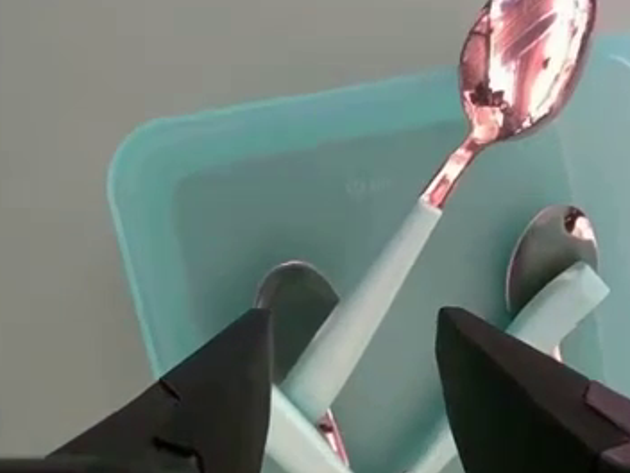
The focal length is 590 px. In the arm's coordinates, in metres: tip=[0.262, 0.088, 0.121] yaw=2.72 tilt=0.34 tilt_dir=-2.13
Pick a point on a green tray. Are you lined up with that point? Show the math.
Green tray: at (147, 190)
Where the gripper would land: (327, 283)
Offset right in the picture ≈ -0.070 m
Offset up in the picture ≈ 0.037 m
Picture right, in the arm's axes = (cos(yaw), sin(yaw)) = (cos(2.72), sin(2.72)) = (-0.912, 0.409)
Picture up, in the arm's axes = (-sin(yaw), cos(yaw)) = (-0.409, -0.912)
Move = offset right × picture right + offset up × picture up = -0.070 × (-0.912, 0.409) + 0.037 × (-0.409, -0.912) = (0.049, -0.062) m
Goal = tip + move = (0.262, 0.088) + (0.049, -0.062) = (0.311, 0.026) m
Length of the move = √(0.049² + (-0.062)²) = 0.079 m
Lined up (within 0.02 m)? 0.079 ≥ 0.02, so no
